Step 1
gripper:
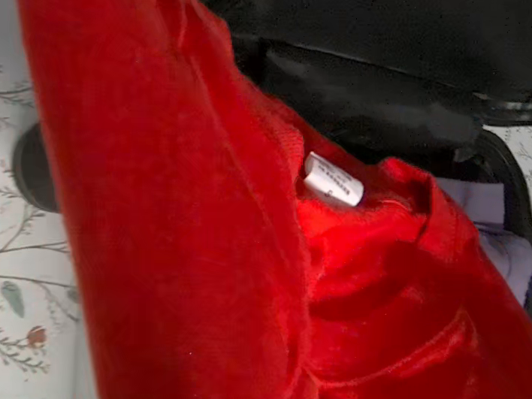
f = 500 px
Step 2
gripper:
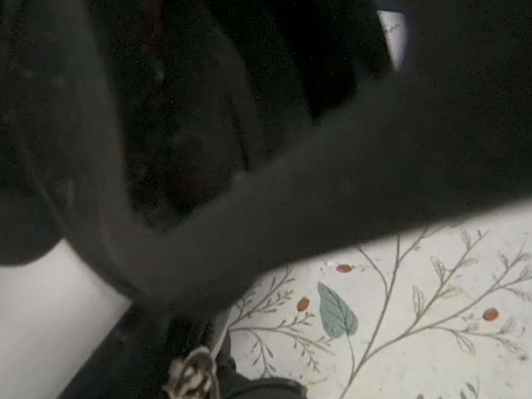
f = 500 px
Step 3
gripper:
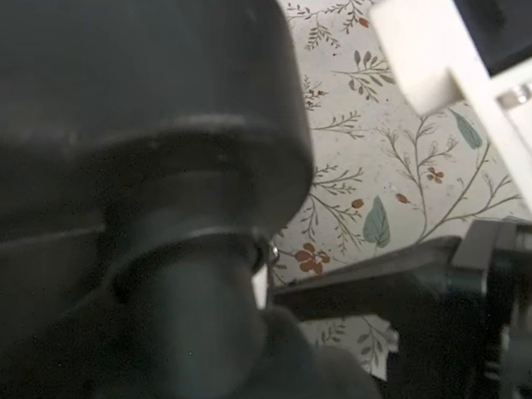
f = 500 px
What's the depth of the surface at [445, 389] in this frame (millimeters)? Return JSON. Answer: {"result_mm": 136}
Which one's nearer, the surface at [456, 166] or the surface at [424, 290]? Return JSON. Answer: {"result": "surface at [424, 290]"}
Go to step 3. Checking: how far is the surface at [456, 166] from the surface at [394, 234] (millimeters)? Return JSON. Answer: {"result_mm": 75}
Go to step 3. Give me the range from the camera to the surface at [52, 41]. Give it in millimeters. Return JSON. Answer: {"result_mm": 63}
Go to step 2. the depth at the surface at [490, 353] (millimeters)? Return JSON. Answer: {"result_mm": 237}
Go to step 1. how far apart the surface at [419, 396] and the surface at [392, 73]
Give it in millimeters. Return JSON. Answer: {"result_mm": 237}
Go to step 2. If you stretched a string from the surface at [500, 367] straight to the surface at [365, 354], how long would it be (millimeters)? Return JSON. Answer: {"result_mm": 57}
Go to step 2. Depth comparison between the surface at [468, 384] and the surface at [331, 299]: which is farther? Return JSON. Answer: {"result": "surface at [331, 299]"}
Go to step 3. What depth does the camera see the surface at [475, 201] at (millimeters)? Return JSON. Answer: {"result_mm": 343}
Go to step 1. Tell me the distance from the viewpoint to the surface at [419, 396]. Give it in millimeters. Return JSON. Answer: {"result_mm": 198}
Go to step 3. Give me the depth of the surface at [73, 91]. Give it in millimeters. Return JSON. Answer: {"result_mm": 62}
